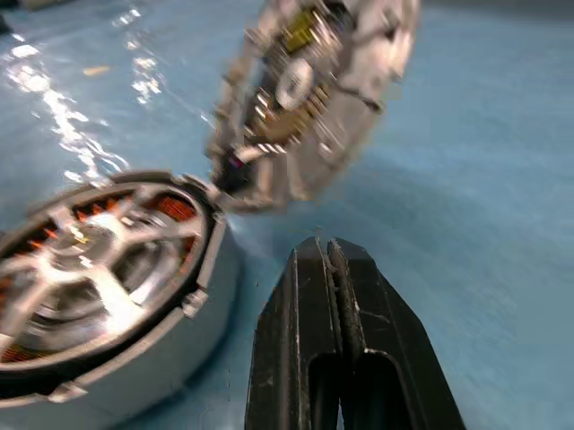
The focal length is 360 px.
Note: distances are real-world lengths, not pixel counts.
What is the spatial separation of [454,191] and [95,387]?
0.500 feet

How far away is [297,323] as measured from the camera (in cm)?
6.3

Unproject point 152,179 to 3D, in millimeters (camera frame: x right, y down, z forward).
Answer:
(-54, -16, 145)

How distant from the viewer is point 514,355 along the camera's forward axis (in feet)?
0.344

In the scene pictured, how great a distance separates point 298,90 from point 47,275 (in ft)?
0.338

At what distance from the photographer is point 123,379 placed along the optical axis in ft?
0.310

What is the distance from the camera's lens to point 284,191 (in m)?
0.103

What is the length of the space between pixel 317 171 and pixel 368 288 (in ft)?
0.124

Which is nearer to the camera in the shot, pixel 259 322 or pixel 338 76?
pixel 259 322

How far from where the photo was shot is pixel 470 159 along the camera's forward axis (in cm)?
17.1

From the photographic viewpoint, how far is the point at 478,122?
0.192 meters

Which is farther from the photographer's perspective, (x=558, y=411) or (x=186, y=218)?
(x=186, y=218)

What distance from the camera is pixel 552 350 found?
0.104 m

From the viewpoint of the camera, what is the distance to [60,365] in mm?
91

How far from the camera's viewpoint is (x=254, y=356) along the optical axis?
0.211 ft

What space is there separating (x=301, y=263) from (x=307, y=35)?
3.22 inches

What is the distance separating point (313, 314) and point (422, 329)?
2.1 centimetres

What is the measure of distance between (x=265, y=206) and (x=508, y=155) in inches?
5.15

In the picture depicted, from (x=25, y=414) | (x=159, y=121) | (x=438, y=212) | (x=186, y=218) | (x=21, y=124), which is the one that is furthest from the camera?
(x=21, y=124)

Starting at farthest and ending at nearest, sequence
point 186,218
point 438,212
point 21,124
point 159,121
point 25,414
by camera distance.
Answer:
point 21,124, point 159,121, point 438,212, point 186,218, point 25,414

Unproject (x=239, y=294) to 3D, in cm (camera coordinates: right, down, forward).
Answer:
(-1.7, 2.9, 13.6)

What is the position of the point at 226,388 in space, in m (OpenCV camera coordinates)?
(-0.018, 0.053, 0.111)

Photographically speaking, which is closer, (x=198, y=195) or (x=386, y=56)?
(x=386, y=56)
